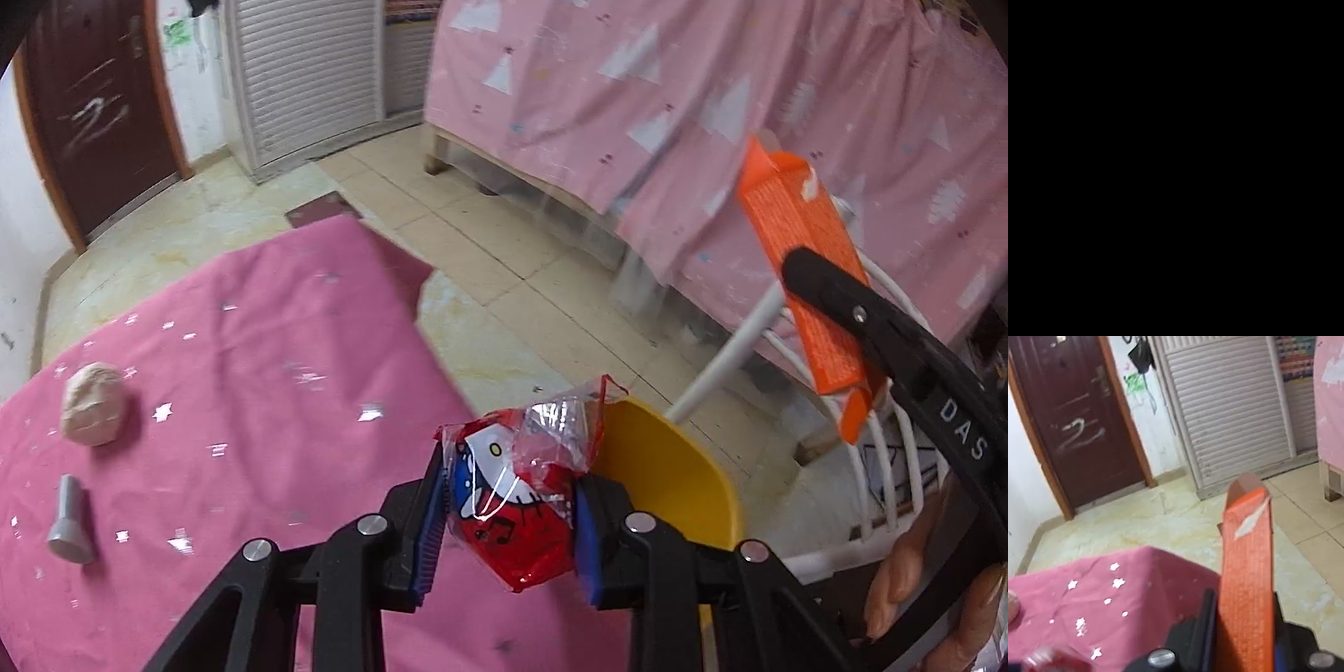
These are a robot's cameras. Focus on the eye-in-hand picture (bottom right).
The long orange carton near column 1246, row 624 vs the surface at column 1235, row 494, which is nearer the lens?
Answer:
long orange carton near column 1246, row 624
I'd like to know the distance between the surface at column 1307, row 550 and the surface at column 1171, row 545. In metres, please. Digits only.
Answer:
0.799
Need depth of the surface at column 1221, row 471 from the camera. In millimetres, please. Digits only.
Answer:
2113
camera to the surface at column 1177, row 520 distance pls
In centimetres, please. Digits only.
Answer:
205.0
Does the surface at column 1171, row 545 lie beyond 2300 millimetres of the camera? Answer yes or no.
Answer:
no
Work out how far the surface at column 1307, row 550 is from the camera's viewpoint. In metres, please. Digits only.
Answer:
1.357
